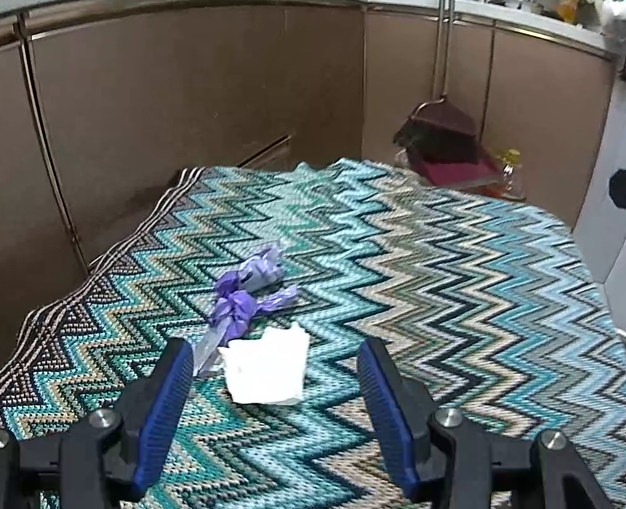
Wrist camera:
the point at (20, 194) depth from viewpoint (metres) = 0.315
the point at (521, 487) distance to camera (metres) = 0.067
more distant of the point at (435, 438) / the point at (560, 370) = point at (560, 370)
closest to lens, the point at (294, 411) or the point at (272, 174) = point at (294, 411)
